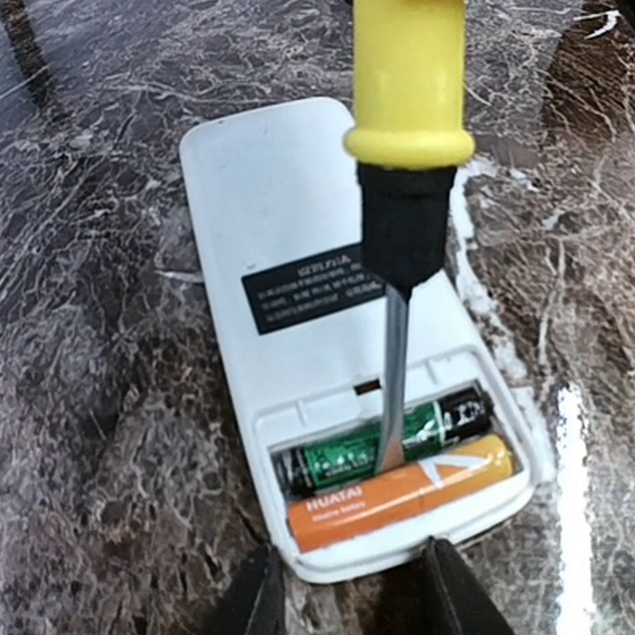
To check whether a tray fits between them, you run a ruler from the white remote control at pixel 308,211 toward the screwdriver at pixel 405,53. Which way in the picture does it point, right or left?
right
If you reflected this image in a mirror held along its side edge, would the reflection show the screwdriver at pixel 405,53 to the right or left of the white remote control at pixel 308,211?
left
